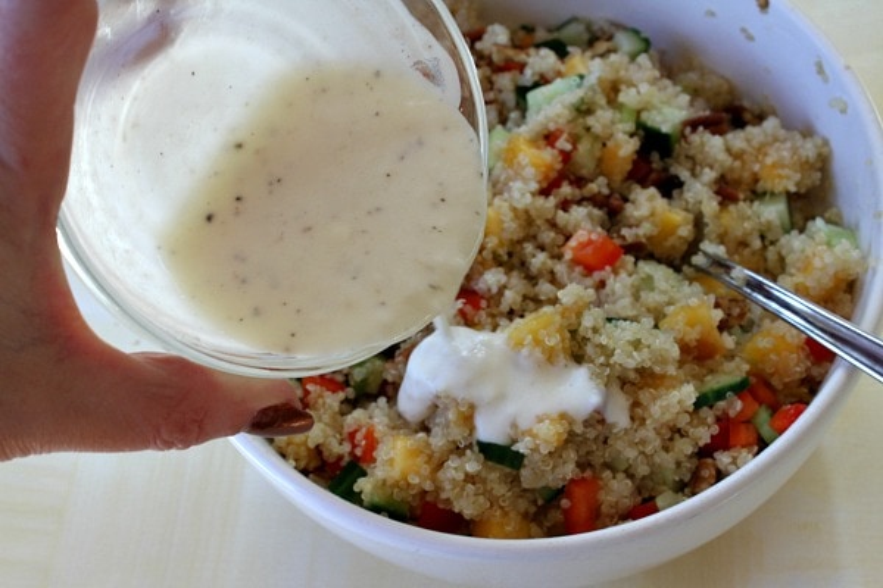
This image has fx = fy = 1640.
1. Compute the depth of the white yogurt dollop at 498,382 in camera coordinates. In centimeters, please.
42.4 centimeters
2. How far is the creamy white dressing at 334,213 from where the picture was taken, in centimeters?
38.6 centimeters
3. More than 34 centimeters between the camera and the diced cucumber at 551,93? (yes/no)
yes
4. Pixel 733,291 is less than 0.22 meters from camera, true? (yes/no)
no
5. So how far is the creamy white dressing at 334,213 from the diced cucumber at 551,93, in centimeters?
12.4 centimeters
